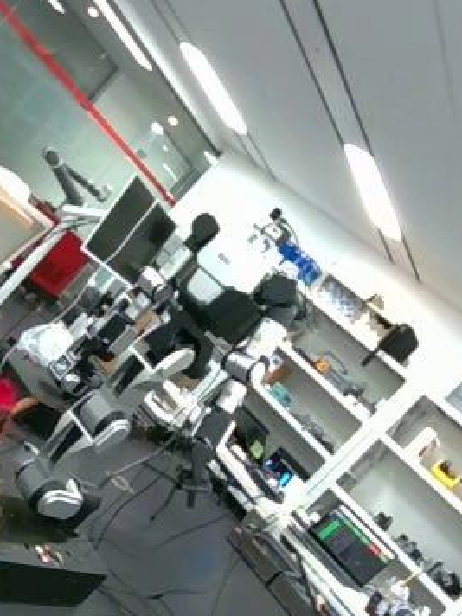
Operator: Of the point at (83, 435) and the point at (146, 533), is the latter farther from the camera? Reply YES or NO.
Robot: YES
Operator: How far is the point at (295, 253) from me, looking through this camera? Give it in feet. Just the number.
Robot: 23.0
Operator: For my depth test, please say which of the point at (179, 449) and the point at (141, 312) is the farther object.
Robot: point at (179, 449)
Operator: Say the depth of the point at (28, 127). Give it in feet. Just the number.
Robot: 22.1
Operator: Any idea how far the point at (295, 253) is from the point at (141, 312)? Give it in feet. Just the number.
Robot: 15.0
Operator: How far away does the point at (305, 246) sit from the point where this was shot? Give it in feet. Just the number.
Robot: 23.4
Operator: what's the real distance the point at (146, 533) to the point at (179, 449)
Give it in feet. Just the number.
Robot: 6.1
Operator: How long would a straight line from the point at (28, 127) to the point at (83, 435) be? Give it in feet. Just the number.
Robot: 16.8
